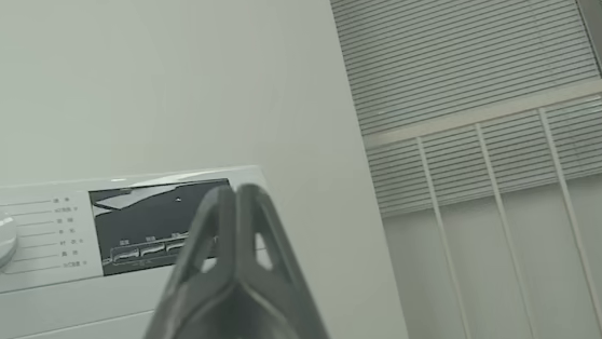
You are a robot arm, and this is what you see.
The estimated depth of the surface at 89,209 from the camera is 0.5 metres.
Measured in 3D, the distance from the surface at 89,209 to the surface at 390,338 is 1.0 metres.
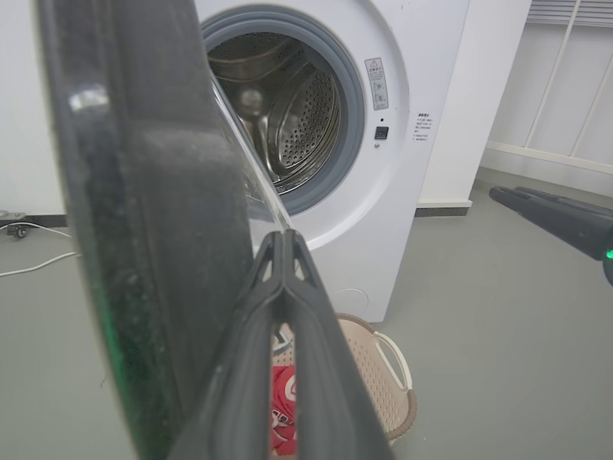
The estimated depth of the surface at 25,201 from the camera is 1.0 metres.
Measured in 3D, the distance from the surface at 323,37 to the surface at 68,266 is 1.0 metres.
